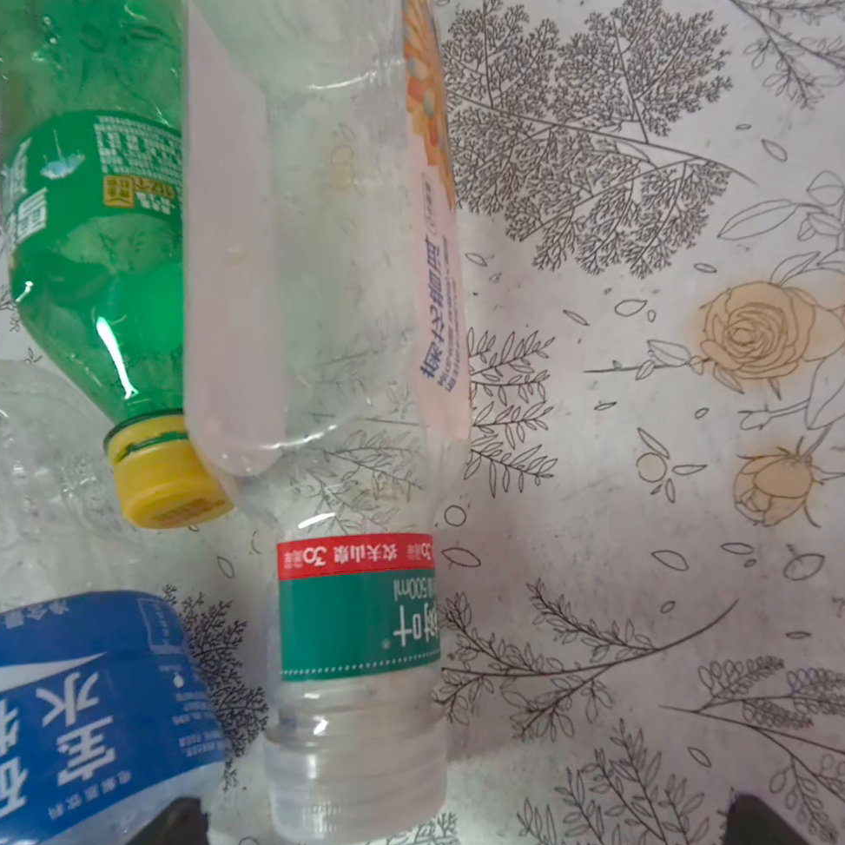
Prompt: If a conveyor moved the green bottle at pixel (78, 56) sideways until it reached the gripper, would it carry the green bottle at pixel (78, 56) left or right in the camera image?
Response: Right.

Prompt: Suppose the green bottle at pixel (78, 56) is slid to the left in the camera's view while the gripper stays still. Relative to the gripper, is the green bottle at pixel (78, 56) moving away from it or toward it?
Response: Away from it.

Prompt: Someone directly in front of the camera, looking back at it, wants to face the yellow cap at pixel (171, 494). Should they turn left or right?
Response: Right.

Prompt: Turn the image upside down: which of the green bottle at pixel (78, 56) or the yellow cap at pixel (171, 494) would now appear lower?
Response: The green bottle.

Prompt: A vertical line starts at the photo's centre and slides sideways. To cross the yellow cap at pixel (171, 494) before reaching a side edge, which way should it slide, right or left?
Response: Left.

